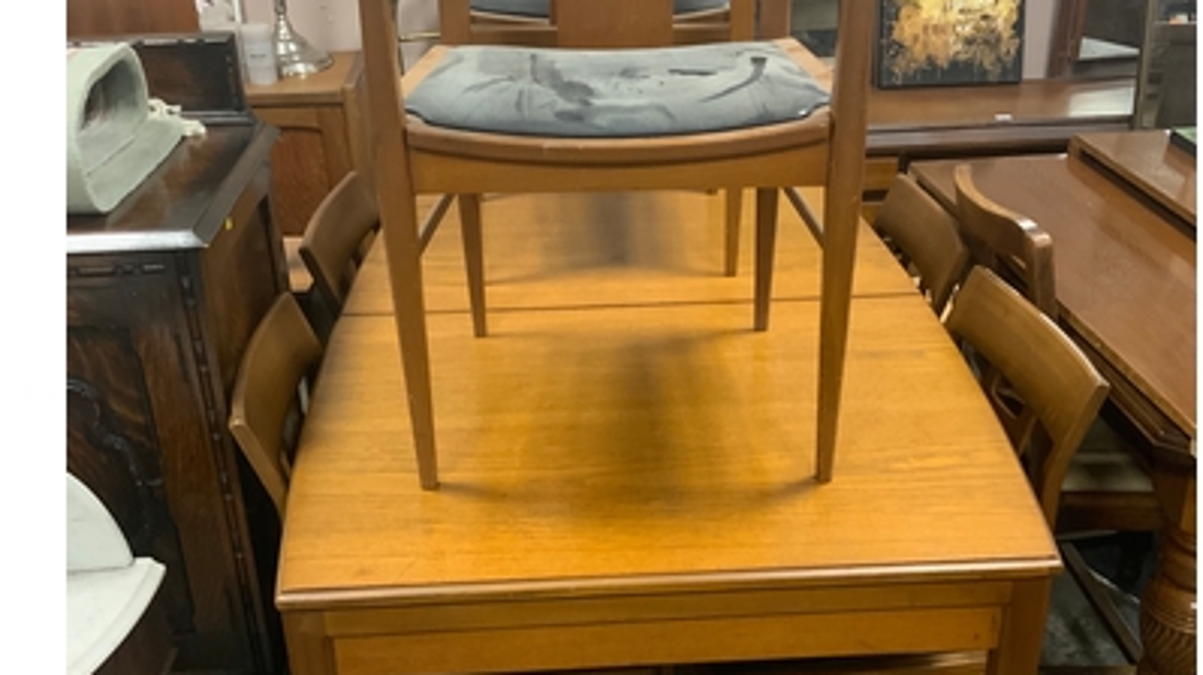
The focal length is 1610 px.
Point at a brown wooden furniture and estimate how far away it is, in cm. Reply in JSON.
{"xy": [652, 516], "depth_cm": 178.9}
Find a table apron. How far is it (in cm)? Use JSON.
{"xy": [670, 640], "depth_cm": 178.1}
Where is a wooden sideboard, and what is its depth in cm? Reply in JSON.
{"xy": [182, 450], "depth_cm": 189.8}
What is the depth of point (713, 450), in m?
1.900
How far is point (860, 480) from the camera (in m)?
1.847
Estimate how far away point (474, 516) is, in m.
1.795
